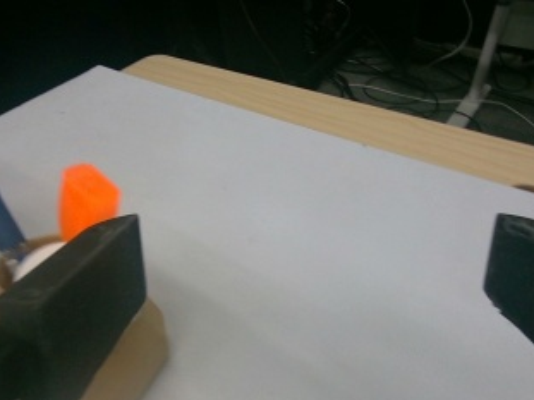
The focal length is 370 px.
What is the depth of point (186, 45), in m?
1.45
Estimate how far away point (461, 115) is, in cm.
144.0
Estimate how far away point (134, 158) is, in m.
0.36
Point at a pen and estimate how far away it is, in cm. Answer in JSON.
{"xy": [2, 227], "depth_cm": 16.2}
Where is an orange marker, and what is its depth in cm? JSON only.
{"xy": [88, 193], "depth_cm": 16.0}
